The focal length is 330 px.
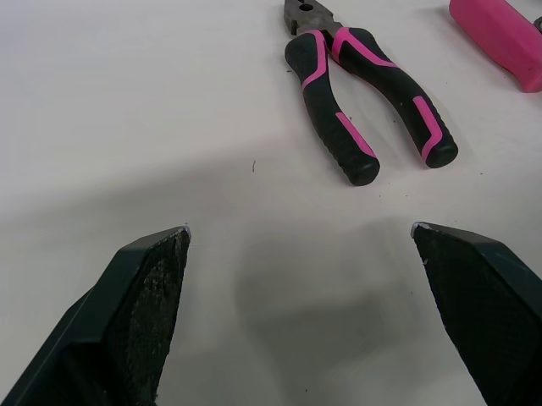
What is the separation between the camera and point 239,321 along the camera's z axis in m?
0.101

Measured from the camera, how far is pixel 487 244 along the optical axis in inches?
2.87

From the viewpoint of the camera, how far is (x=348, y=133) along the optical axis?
130 mm

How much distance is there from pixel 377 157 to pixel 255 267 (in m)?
0.071

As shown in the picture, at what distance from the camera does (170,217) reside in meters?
0.121

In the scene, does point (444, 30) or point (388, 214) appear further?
point (444, 30)

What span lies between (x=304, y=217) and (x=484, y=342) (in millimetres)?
66

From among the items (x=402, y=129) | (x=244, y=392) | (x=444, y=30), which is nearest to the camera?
(x=244, y=392)

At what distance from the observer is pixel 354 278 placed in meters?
0.109

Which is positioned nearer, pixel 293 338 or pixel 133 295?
pixel 133 295

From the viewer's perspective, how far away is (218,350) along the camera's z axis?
0.096 m

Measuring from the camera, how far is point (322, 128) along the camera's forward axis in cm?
13.7

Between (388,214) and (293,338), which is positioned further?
(388,214)

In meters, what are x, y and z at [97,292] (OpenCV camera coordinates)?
(-0.033, 0.016, 0.062)

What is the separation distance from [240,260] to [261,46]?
0.126 m

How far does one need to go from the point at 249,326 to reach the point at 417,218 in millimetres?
73

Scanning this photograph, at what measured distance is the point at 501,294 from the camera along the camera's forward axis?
0.064m

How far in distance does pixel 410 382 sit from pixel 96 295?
0.084 meters

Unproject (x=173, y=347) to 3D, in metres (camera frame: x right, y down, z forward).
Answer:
(-0.029, 0.041, 0.095)

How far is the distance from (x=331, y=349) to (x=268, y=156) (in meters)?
0.076

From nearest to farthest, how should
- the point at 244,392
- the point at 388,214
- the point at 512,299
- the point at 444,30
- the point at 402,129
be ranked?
the point at 512,299 < the point at 244,392 < the point at 388,214 < the point at 402,129 < the point at 444,30

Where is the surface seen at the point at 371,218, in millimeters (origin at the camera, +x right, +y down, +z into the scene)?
(36, 5, 121)

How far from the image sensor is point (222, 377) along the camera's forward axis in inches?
3.65
